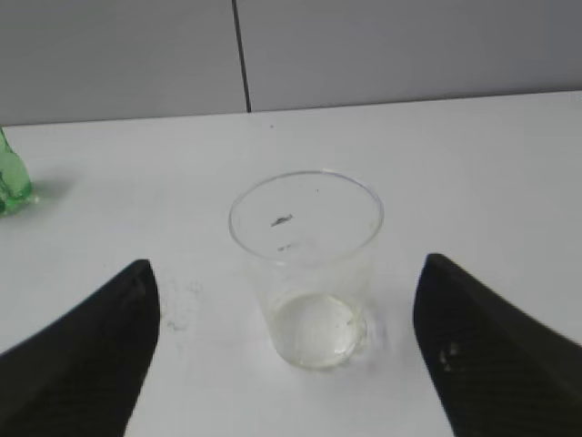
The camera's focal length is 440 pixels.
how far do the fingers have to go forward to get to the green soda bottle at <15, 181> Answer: 26.4 centimeters
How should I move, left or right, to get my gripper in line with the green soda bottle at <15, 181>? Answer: Left
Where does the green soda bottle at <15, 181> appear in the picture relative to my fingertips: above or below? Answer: Above
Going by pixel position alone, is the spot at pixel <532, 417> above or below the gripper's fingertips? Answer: Below
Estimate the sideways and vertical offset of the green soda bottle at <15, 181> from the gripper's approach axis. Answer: 22.9 centimeters to the left, then 7.0 centimeters down
